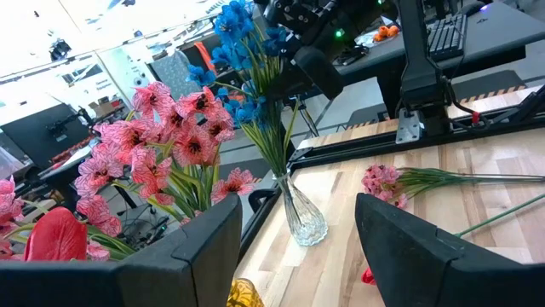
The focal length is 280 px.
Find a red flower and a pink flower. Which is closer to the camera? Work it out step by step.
Red flower: at (91, 205), depth ~ 23.7 cm
Pink flower: at (237, 184), depth ~ 20.9 cm
Compare the depths: 20.9 < 23.7
Closer to the camera: pink flower
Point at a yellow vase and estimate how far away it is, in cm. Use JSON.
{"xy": [241, 291], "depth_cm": 37.0}
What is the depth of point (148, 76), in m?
5.343
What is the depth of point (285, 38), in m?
0.340
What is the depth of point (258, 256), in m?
0.535
